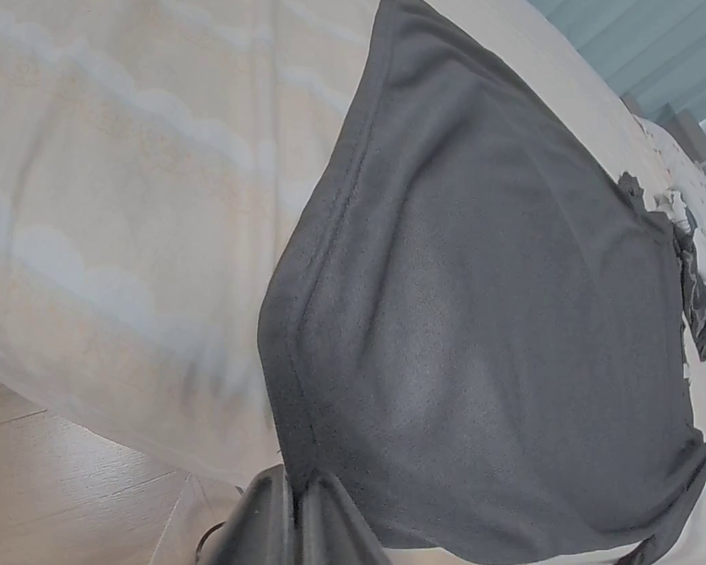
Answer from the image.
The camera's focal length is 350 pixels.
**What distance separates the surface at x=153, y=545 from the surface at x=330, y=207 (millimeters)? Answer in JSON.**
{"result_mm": 530}

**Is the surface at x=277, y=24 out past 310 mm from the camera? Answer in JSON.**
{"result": false}

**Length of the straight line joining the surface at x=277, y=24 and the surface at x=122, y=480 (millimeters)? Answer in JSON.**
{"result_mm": 545}

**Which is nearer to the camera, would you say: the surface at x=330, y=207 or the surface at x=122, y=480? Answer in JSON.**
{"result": "surface at x=330, y=207"}

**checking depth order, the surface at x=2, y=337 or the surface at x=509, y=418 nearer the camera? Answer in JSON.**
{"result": "surface at x=2, y=337"}

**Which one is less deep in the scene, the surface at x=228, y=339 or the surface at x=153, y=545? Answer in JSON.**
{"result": "surface at x=228, y=339"}

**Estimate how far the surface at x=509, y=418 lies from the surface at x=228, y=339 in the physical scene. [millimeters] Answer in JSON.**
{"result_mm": 144}

